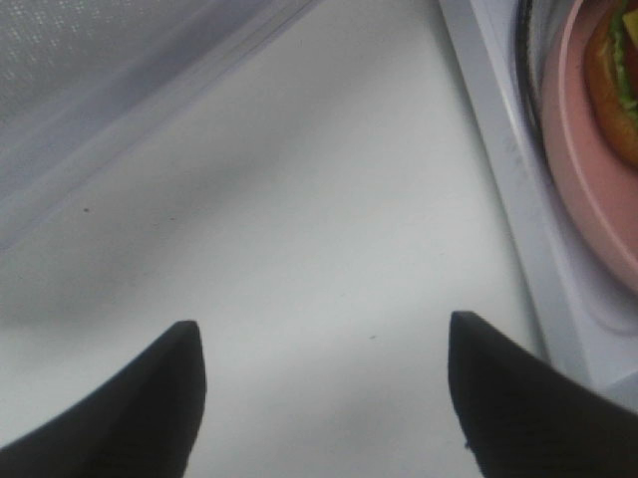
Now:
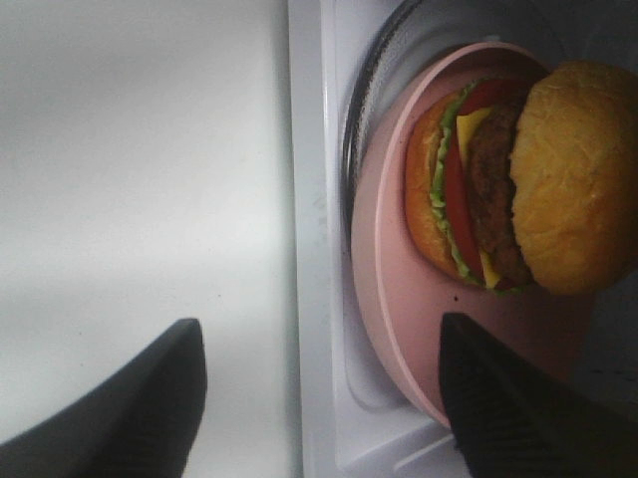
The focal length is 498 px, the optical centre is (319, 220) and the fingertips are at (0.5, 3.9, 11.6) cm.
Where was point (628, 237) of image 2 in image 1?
out of view
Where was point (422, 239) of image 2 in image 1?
[626, 147]
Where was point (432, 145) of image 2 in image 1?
[607, 54]
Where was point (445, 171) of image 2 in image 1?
[627, 71]
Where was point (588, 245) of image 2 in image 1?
out of view
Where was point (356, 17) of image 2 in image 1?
out of view
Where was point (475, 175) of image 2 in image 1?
out of view
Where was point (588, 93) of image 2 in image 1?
out of view
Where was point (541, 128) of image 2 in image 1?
out of view
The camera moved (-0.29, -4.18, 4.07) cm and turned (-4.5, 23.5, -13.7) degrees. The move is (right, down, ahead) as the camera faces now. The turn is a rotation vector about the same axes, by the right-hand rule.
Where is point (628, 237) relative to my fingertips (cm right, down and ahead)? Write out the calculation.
Match in image 1: out of view, so can't triangulate
Estimated depth ≈ 19.2 cm
Right of the camera = (x − centre x) × depth / focal length = (628 − 319) × 19.2 / 498 = 11.9 cm
Down from the camera = (y − centre y) × depth / focal length = (237 − 220) × 19.2 / 498 = 0.7 cm
From the fingertips = (right, down, depth) − fingertips = (11.9, 0.7, 19.2) − (0.5, 3.9, 11.6) = (11.4, -3.2, 7.6) cm
Between the fingers? no
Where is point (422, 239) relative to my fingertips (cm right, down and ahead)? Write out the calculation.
Match in image 1: (626, 147)
Lens distortion: small
With the camera's turn undone = (626, 147) rotated by (4.5, -23.5, 13.7) degrees = (405, 163)
Disparity in y = 163 − 239 = -76 px
Pixels from centre = 163 − 220 = -57 px
Depth = (focal length × move down − pixels from centre × move ahead) / disparity = (498 × (-4.18) − (-57) × 4.07) / (-76) = (-2081.64 − (-231.99)) / (-76) = -1849.65 / (-76) = 24.3 cm
Right of the camera = (x − centre x) × depth / focal length = (422 − 319) × 24.3 / 498 = 5.0 cm
Down from the camera = (y − centre y) × depth / focal length = (239 − 220) × 24.3 / 498 = 0.9 cm
From the fingertips = (right, down, depth) − fingertips = (5.0, 0.9, 24.3) − (0.5, 3.9, 11.6) = (4.5, -3.0, 12.7) cm
Between the fingers? no
